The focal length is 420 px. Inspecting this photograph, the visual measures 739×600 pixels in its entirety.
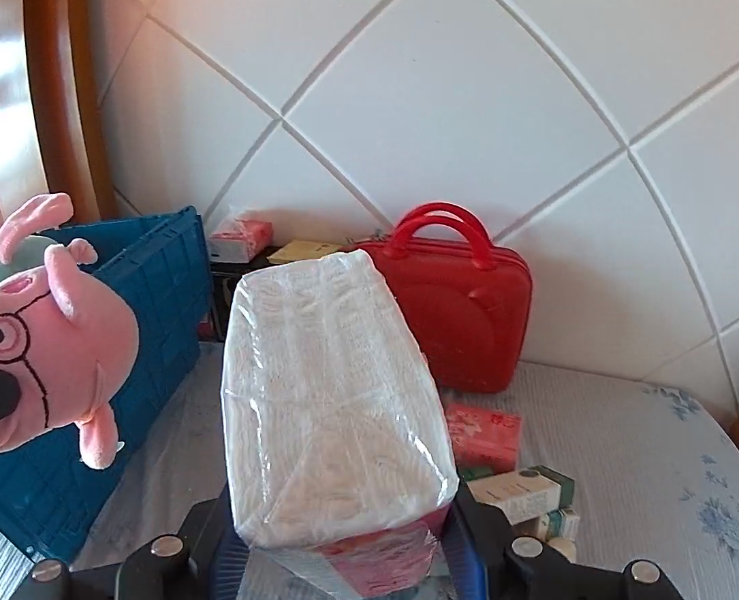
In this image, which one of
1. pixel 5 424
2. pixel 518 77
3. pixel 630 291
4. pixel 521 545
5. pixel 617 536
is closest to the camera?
pixel 521 545

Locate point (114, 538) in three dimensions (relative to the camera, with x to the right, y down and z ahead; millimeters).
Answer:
(-354, 319, 428)

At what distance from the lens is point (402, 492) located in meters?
0.078

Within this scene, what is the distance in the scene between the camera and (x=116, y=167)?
85.0 cm

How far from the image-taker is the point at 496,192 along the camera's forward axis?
678mm

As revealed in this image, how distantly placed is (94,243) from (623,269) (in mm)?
1031

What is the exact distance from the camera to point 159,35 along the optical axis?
664 millimetres

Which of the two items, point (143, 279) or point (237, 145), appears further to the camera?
point (237, 145)

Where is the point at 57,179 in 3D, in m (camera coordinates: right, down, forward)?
(-0.716, -0.314, 0.753)

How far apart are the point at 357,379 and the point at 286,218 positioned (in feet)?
2.468

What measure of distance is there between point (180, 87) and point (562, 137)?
721 mm

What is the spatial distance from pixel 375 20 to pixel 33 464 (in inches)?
30.87

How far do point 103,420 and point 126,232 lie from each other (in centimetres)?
68.1

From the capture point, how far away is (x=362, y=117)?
67.7 centimetres

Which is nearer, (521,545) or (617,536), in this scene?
(521,545)

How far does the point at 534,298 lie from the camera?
2.444ft

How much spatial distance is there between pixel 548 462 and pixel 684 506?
25.9cm

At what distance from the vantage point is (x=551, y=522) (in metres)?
0.433

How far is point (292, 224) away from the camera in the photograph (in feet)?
2.671

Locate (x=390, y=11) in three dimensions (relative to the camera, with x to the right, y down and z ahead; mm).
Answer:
(42, -480, 571)

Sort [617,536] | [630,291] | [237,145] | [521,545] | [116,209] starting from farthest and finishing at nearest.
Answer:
[116,209], [237,145], [630,291], [617,536], [521,545]

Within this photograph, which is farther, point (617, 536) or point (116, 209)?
point (116, 209)

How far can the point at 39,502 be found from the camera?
31.1cm
